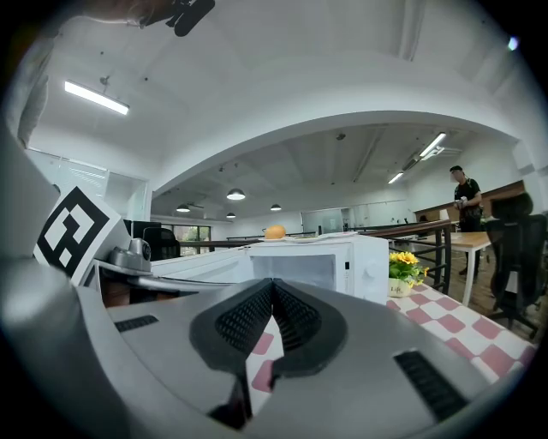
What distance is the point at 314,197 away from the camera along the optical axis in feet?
17.614

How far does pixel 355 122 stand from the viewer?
108.1 cm

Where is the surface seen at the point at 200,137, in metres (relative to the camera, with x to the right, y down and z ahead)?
(-1.241, -1.359, 1.785)

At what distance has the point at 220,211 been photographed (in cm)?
539.9

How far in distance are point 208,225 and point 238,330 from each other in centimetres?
610.9

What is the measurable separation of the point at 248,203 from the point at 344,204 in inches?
164.34

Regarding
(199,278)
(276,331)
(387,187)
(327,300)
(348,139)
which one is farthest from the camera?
(387,187)

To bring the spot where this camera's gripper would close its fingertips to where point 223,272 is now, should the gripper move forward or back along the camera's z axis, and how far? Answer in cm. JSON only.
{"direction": "forward", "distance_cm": 22.0}

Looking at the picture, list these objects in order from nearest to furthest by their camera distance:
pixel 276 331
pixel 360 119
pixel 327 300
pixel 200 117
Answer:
pixel 327 300
pixel 276 331
pixel 360 119
pixel 200 117

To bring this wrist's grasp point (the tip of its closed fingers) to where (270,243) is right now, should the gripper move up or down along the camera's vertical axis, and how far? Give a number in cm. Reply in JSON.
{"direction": "down", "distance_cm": 3.4}

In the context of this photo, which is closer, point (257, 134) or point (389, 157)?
point (257, 134)

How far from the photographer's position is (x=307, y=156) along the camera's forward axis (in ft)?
11.520

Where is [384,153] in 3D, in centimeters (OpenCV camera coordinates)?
(339.9, -200.7, 303.6)

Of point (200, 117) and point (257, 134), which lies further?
point (200, 117)

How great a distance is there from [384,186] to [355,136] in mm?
3283

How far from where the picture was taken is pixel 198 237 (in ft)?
17.338

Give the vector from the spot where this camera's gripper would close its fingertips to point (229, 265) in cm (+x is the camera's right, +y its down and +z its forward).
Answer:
(-12.5, 8.1, 24.2)

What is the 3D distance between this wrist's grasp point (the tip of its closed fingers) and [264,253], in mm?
316

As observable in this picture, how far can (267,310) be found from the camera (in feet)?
0.311

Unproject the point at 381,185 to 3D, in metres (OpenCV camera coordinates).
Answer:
(4.556, -1.419, 4.533)

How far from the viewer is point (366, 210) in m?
4.833

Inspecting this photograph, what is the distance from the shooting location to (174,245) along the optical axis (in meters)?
1.071

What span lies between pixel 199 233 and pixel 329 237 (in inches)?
239.07

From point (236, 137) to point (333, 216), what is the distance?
5217 mm

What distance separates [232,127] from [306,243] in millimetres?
1891

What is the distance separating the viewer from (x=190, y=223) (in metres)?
5.005

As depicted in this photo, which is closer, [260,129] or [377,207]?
[260,129]
